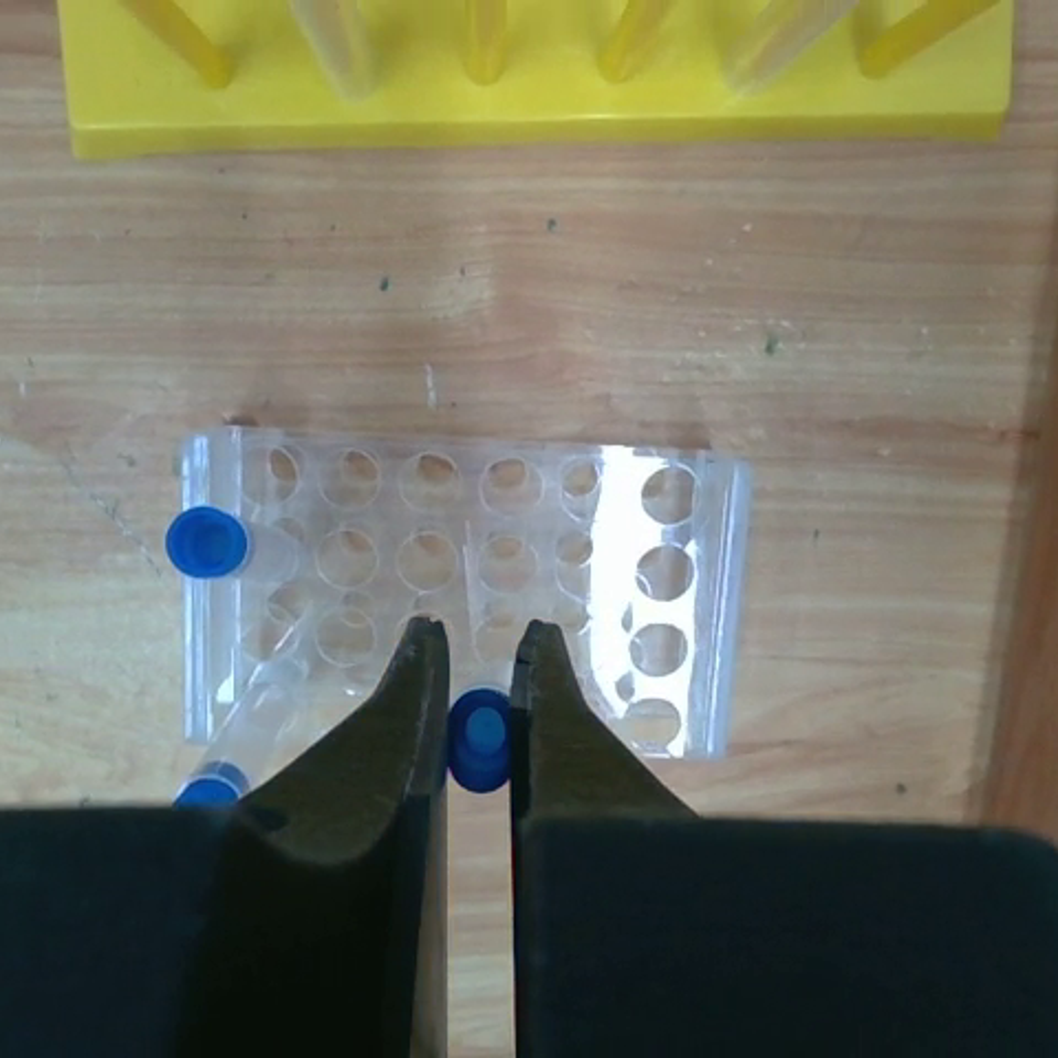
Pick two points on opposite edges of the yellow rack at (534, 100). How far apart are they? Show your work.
Physical span ≈ 22.8 cm
Edges: (65, 79), (1012, 79)
Apparent span = 1012 - 65 = 947 px
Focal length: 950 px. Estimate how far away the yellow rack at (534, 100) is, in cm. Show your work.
Distance = focal length × physical span / apparent span = 950 × 22.8 / 947 = 22.9 cm
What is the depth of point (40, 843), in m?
0.03
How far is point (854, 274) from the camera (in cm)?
25.2
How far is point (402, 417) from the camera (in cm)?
25.1
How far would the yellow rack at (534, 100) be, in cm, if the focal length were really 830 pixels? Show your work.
Distance = focal length × physical span / apparent span = 830 × 22.8 / 947 = 20.0 cm
